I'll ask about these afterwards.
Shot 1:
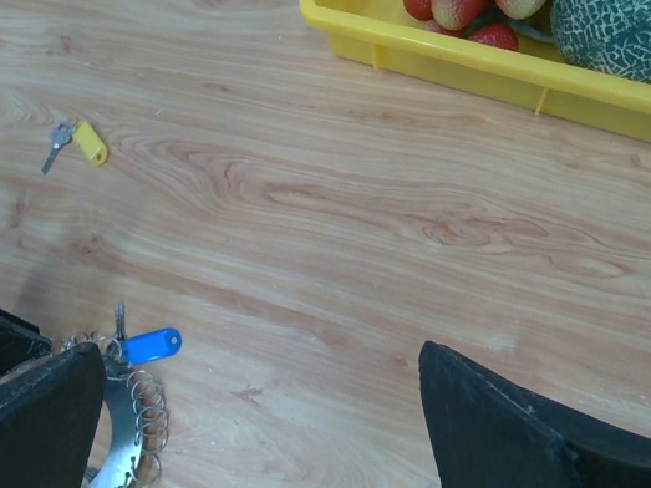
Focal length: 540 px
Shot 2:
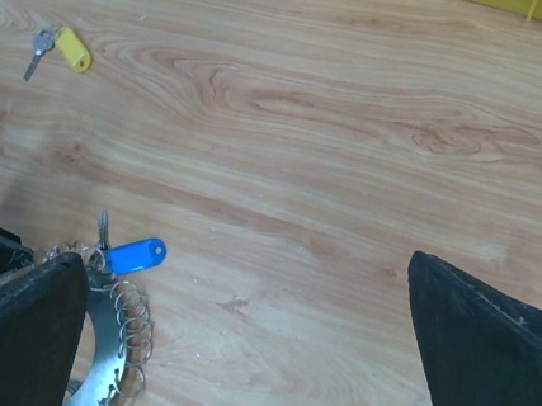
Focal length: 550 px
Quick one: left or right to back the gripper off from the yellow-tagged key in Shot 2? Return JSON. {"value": "right"}
